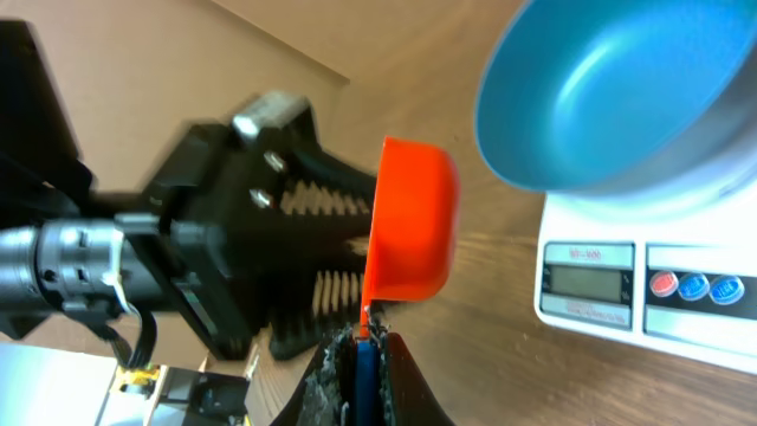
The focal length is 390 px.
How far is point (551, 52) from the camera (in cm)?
29.4
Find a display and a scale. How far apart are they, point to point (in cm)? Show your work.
Display: pixel (587, 283), depth ≈ 26.5 cm
Scale: pixel (647, 256), depth ≈ 23.6 cm
Difference across the image ≈ 3.1 cm
Depth difference = 26.5 − 23.6 = 2.9 cm
Total distance = √(difference across the image² + depth difference²) = √(3.1² + 2.9²) = 4.2 cm
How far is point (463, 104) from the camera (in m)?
0.497
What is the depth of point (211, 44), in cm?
80.2
